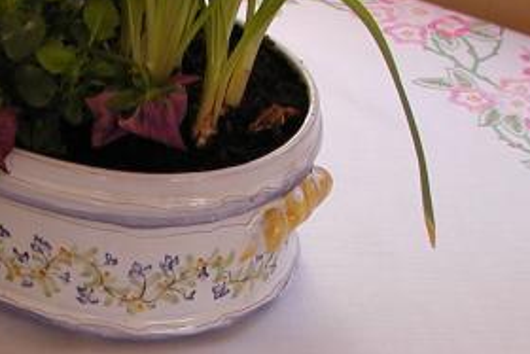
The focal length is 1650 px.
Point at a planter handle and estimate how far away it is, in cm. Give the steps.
Position in the image: (288, 212)
Edges: (245, 258), (328, 171)
Size in the image = √((328 - 245)² + (258 - 171)²) = 120 px
Physical size ≈ 6.4 cm
Distance from the camera = focal length · physical size / size in the image = 1650 · 6.4 / 120 = 88.0 cm
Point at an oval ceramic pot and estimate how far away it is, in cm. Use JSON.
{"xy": [65, 216], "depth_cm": 84.0}
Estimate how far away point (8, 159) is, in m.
0.836
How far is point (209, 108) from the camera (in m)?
0.884
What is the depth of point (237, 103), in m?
0.908
